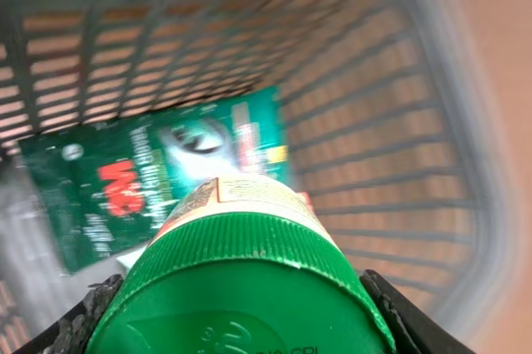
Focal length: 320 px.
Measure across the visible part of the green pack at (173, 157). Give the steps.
True size: about 28.7 cm
Endpoints: (45, 207), (279, 117)
Apparent size = sqrt((279 - 45)^2 + (207 - 117)^2) = 251 px
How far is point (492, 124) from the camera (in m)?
0.27
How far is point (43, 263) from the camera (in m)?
0.31
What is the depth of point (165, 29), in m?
0.21
